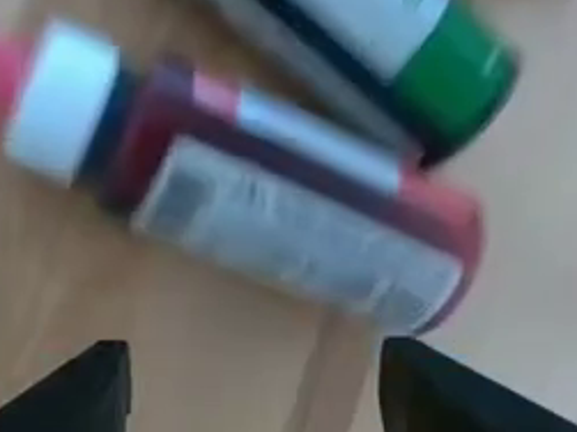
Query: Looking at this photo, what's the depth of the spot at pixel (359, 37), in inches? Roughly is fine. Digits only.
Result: 6
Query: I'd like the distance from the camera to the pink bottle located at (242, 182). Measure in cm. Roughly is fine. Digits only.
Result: 14
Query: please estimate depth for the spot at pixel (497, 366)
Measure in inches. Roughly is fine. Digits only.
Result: 8
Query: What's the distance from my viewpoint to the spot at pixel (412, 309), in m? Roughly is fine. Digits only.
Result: 0.16
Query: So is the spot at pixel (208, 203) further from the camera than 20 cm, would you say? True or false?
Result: false
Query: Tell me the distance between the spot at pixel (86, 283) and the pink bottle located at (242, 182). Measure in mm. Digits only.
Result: 46
